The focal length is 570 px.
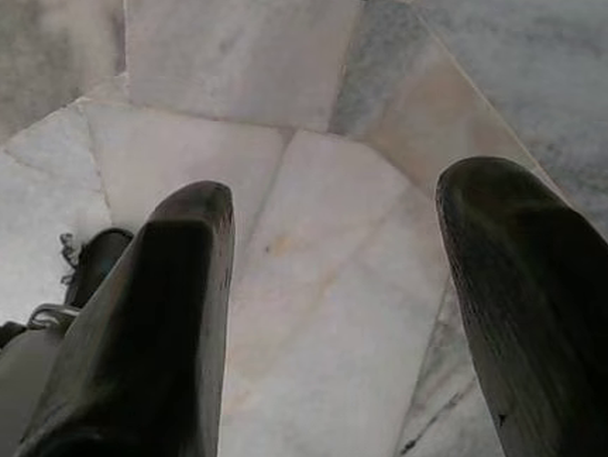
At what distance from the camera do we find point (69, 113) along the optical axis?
0.596 metres

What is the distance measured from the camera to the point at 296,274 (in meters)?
0.660

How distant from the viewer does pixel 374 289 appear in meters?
0.679

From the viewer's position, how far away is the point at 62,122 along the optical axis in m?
0.596

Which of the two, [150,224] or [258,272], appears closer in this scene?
[150,224]

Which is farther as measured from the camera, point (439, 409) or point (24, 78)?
point (439, 409)

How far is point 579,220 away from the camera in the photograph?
3.10 inches

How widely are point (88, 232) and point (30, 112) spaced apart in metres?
0.146

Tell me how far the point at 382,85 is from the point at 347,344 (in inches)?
11.86

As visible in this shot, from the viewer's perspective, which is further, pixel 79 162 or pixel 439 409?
pixel 439 409

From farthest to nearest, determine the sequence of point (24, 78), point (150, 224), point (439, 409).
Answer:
point (439, 409)
point (24, 78)
point (150, 224)

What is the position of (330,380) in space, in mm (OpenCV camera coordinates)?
(30, 174, 680)

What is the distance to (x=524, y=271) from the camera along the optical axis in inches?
2.82

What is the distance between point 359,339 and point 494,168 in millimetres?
600

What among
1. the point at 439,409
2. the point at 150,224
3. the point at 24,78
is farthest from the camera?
the point at 439,409

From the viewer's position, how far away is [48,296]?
0.613 m

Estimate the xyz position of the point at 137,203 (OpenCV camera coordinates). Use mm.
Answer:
(-185, -27, 619)

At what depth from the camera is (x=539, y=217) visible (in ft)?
0.258

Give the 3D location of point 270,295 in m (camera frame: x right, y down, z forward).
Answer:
(-0.039, 0.076, 0.657)

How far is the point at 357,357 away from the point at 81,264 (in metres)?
0.331

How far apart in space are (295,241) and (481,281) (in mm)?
572

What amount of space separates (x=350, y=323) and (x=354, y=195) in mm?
148

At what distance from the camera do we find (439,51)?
2.165ft
